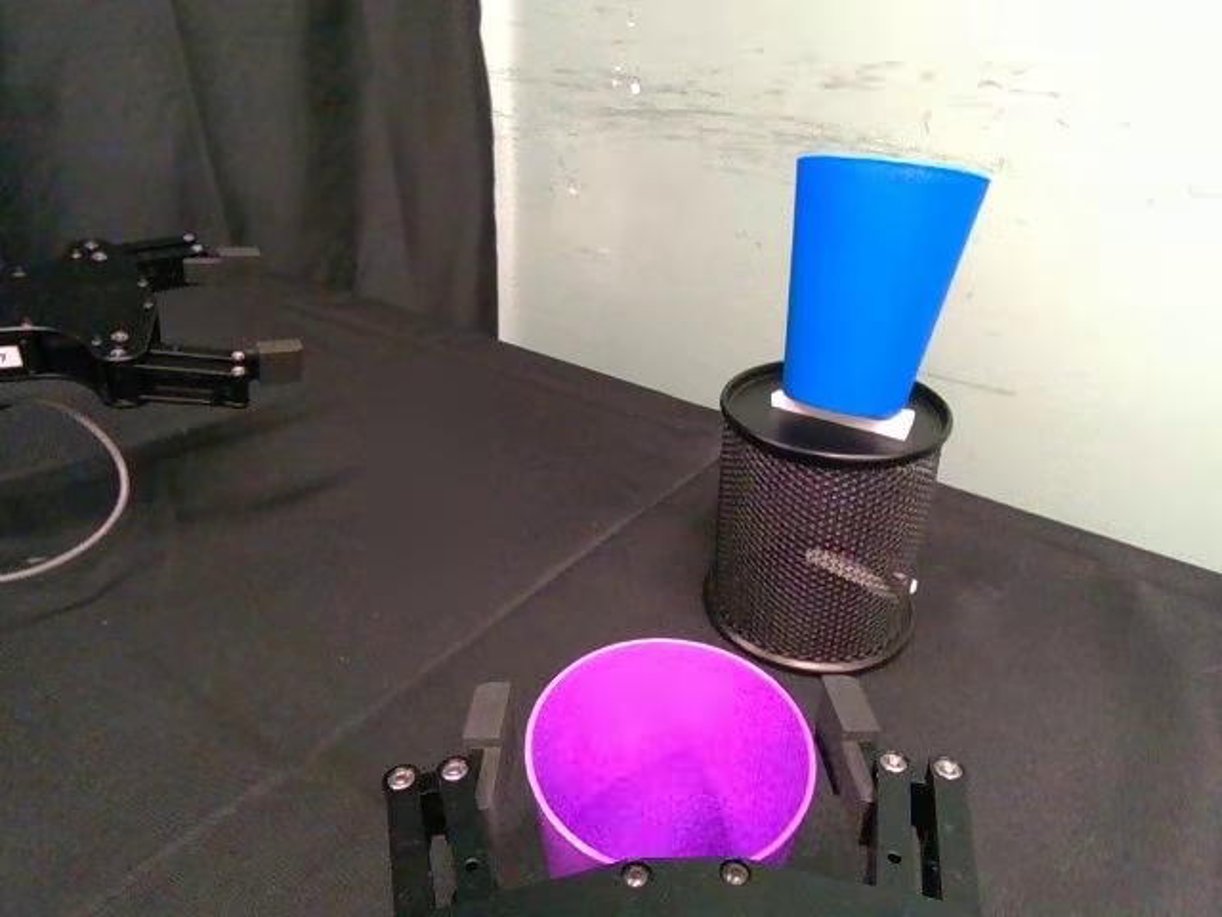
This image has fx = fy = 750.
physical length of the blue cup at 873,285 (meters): 0.09
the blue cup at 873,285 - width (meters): 0.05
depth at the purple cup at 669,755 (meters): 0.17
